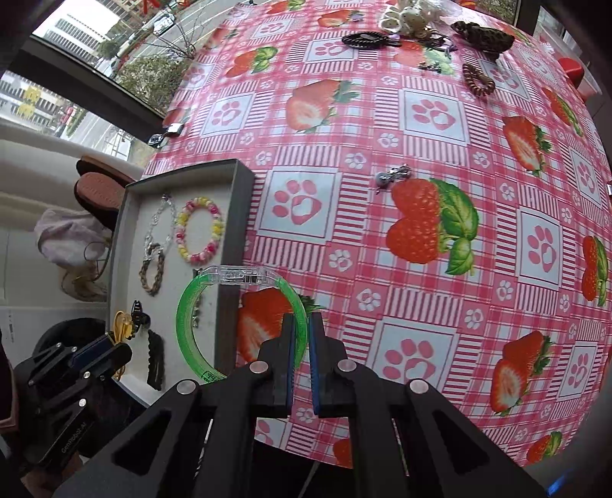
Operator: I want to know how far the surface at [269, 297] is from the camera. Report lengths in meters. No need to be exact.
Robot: 0.22 meters
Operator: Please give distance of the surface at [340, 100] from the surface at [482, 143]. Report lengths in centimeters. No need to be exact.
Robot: 16 centimeters
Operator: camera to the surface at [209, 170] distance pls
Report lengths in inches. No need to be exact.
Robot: 9 inches
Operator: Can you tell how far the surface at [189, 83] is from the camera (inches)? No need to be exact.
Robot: 12 inches
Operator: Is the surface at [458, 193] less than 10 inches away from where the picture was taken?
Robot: yes
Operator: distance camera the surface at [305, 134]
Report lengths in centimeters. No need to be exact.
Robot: 22 centimeters
